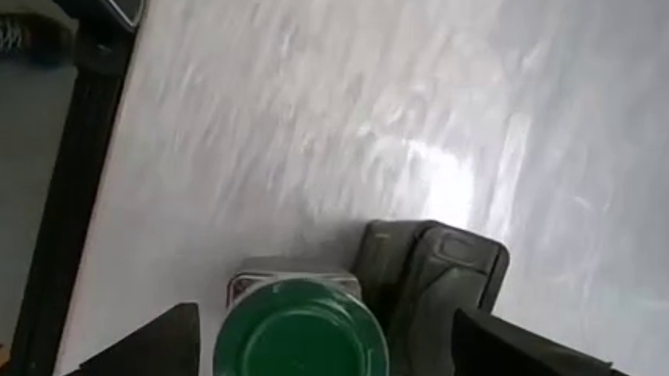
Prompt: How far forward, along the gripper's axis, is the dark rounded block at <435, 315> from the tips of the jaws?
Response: 4.2 cm

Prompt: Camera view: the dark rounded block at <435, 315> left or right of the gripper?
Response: right

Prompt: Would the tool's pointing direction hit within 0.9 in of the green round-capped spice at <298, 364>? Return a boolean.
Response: true

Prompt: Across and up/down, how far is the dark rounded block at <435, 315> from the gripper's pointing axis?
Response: right by 3.6 cm; down by 2.1 cm

